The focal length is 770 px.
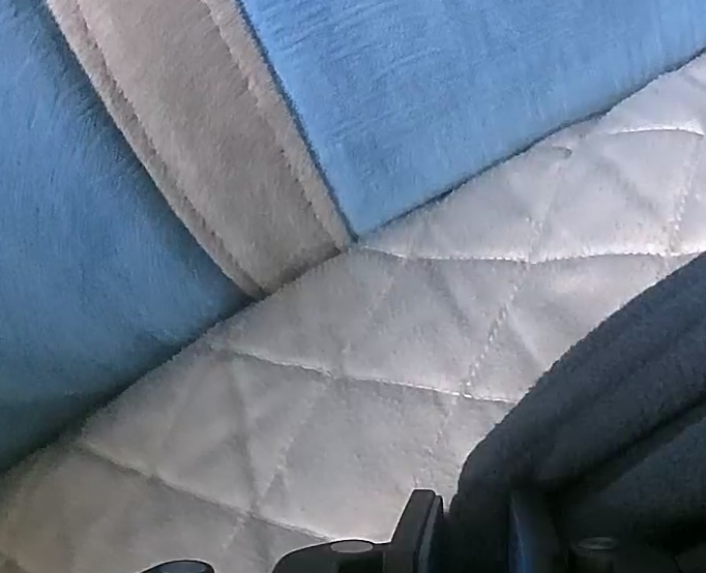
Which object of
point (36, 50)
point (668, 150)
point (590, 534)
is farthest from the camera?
point (668, 150)

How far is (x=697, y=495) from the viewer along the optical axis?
101 millimetres

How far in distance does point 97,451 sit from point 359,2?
16.4cm

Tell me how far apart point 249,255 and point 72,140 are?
0.071 m

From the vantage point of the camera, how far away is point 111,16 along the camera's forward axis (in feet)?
0.628

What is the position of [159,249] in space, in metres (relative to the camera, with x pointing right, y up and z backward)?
(-0.059, 0.012, -0.231)

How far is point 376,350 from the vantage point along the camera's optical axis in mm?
233

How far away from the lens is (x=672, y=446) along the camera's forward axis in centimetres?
10.6

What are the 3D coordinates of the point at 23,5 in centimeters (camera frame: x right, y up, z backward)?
(-9.1, 7.6, -18.6)

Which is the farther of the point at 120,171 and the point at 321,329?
the point at 321,329

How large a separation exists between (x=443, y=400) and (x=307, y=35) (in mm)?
108

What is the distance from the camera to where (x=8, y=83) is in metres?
0.192

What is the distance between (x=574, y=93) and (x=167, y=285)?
0.472ft

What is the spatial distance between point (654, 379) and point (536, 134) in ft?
0.509

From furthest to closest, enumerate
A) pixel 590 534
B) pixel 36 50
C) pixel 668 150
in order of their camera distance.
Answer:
pixel 668 150, pixel 36 50, pixel 590 534

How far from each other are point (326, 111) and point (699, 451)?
150 millimetres

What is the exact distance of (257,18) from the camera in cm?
20.0

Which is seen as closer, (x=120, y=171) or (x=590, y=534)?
(x=590, y=534)

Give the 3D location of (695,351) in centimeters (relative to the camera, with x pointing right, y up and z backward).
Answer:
(5.1, -0.9, -10.8)

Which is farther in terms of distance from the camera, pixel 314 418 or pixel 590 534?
pixel 314 418

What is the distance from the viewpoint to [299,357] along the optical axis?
0.243m

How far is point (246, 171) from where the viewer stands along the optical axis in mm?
224

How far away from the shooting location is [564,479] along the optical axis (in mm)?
117
